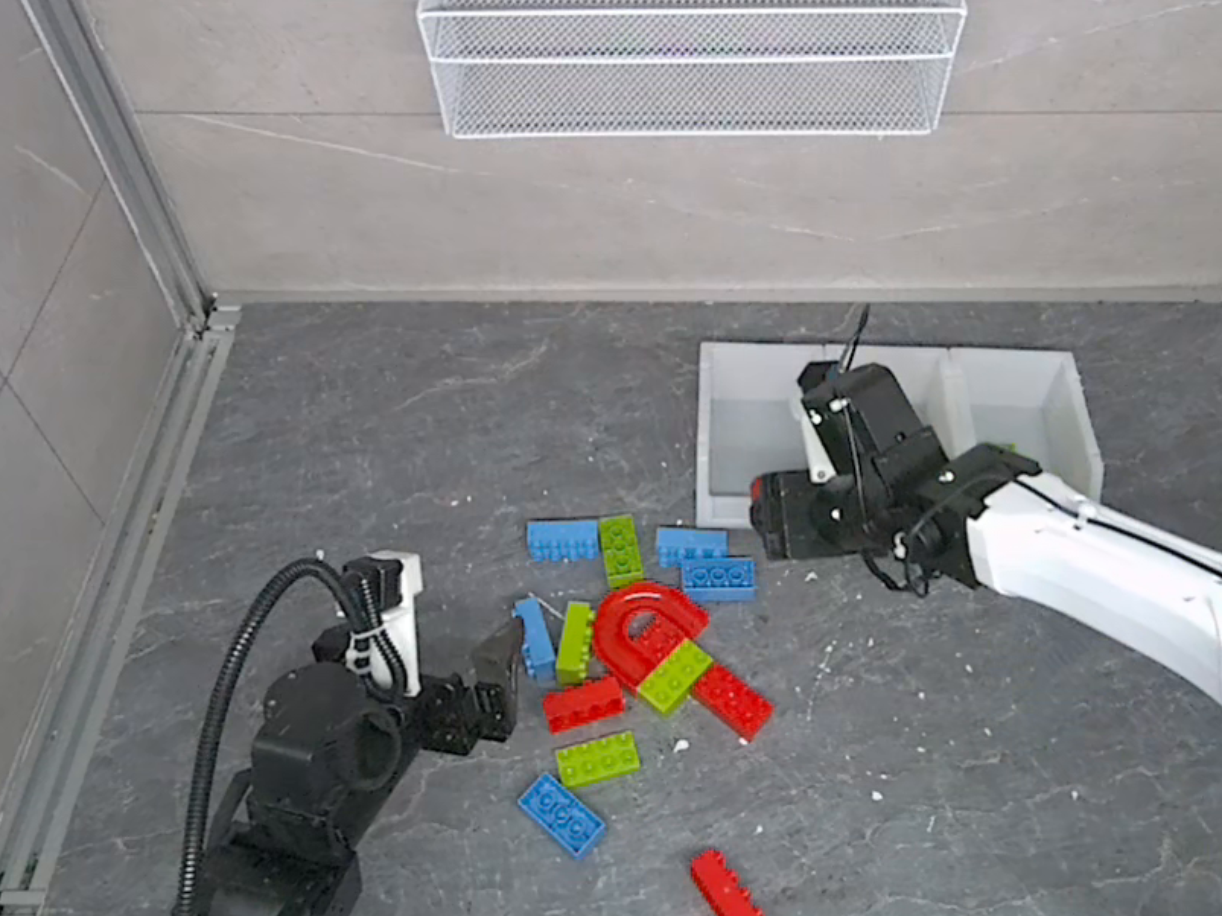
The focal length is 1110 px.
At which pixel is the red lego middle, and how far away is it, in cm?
(743, 708), 91.5 cm
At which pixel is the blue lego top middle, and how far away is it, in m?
(673, 545), 0.996 m
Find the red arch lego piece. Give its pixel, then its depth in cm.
(636, 629), 97.3 cm
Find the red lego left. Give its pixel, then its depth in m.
(592, 699), 0.919 m
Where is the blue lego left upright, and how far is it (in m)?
(540, 653), 0.932 m
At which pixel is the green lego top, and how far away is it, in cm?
(620, 536), 101.7 cm
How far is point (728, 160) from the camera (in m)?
1.14
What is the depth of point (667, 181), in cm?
116.0
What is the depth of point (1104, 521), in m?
0.60
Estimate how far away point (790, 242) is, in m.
1.21
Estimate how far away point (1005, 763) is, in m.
0.90
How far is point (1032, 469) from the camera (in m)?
0.66
